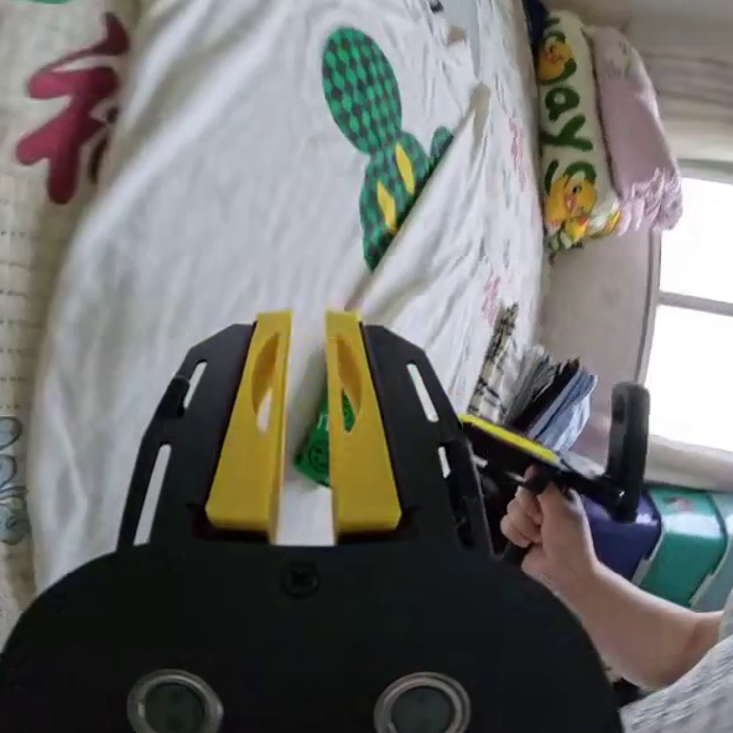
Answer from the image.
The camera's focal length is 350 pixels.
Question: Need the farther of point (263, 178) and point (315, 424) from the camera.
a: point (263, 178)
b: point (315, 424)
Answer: b

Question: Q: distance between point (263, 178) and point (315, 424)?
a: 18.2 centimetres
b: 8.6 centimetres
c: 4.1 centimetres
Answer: a

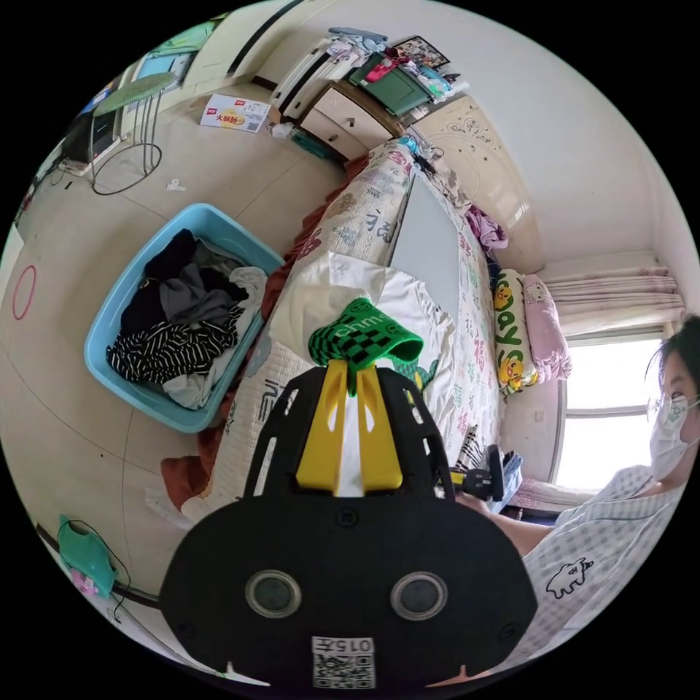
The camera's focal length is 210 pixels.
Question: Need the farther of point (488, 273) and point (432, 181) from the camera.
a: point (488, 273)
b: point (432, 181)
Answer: a

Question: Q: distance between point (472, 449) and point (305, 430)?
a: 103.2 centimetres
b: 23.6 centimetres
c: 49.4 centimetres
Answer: a

